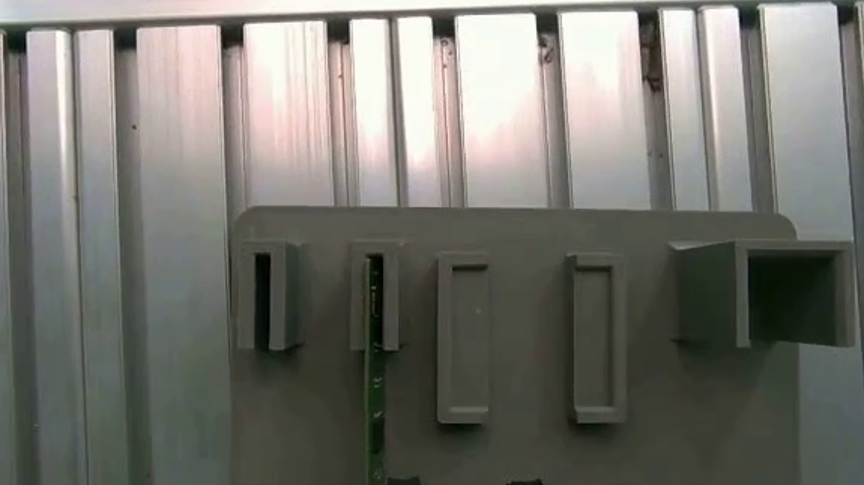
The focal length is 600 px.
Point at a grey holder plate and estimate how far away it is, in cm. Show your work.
Location: (540, 364)
Edges: (235, 415), (797, 420)
Size in the image = √((797 − 235)² + (420 − 415)²) = 562 px
Actual size ≈ 20.5 cm
Depth = focal length × actual size / size in the image = 600 × 20.5 / 562 = 21.9 cm
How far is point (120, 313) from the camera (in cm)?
21.7
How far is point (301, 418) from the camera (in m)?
0.21
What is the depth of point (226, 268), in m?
0.22
